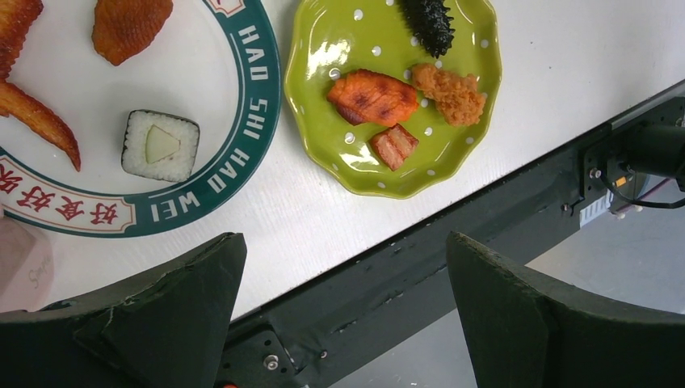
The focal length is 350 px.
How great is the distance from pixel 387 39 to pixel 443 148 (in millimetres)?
111

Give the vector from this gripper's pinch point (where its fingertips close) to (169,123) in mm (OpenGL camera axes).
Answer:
(-108, 64, -66)

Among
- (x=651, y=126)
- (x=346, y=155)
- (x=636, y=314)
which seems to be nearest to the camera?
(x=636, y=314)

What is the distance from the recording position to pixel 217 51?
0.232m

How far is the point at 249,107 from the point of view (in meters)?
0.246

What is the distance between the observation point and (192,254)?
0.113 meters

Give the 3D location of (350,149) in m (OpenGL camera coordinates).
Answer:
(0.002, 0.040, -0.293)

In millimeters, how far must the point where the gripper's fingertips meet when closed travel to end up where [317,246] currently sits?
172

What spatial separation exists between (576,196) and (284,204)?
1.249 feet

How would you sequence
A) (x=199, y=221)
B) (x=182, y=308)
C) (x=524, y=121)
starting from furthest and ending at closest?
1. (x=524, y=121)
2. (x=199, y=221)
3. (x=182, y=308)

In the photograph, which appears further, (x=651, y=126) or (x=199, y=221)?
(x=651, y=126)

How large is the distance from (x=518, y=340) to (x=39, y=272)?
0.240 metres

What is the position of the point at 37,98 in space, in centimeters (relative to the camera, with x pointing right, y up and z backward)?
(-18.2, 5.8, -20.3)

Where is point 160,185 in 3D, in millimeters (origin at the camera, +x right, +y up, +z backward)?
(-129, 8, -241)

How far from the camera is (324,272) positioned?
1.106 ft

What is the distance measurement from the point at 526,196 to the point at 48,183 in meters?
0.441

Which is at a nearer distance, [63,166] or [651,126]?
[63,166]

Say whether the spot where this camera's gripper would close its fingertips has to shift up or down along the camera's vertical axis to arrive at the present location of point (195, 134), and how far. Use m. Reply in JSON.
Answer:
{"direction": "up", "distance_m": 0.058}

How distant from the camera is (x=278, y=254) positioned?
0.305 metres

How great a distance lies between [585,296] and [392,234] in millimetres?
268

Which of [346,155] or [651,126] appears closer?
[346,155]

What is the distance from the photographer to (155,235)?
0.258 meters

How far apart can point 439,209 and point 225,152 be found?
0.713 feet

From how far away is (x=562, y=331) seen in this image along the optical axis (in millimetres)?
69

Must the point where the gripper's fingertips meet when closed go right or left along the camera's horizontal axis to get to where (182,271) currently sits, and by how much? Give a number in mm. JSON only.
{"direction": "left", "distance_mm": 45}

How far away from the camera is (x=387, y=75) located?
284 mm

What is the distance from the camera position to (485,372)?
10.8 cm
